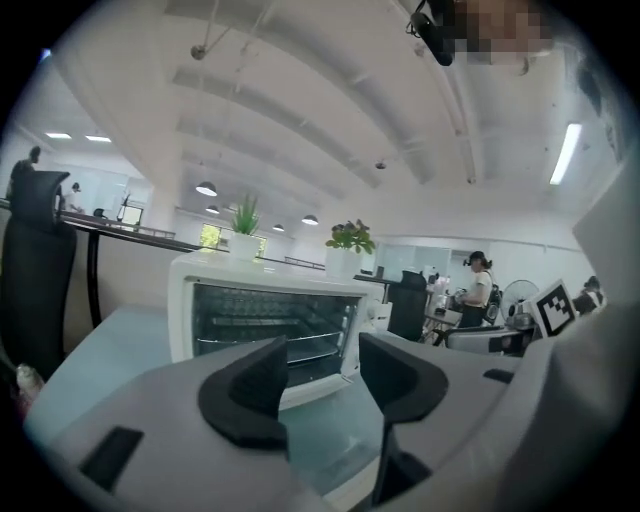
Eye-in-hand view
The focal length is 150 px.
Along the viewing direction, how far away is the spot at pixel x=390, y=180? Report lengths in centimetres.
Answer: 360.0
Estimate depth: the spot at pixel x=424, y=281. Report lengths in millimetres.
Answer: 1368
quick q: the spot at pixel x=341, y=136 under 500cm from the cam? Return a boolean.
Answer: true
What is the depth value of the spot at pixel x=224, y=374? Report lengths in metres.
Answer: 0.042
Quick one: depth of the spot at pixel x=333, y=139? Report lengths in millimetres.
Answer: 2701
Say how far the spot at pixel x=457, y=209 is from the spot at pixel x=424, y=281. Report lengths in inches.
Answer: 100.1
